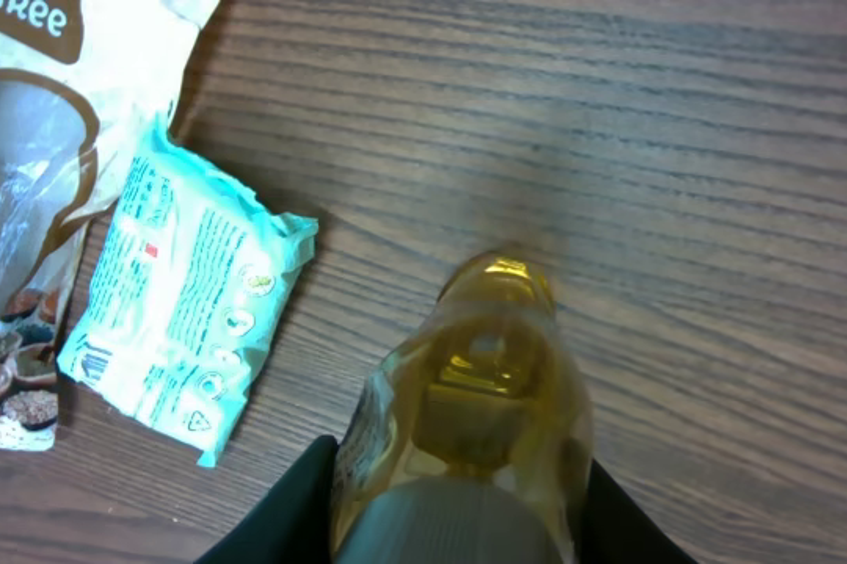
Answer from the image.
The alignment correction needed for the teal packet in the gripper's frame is 9.4 centimeters to the left and 0.3 centimeters up.
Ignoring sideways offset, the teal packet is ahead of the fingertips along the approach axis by 9.5 centimeters.
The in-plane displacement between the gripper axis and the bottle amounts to 0.1 centimeters to the right and 1.6 centimeters up.
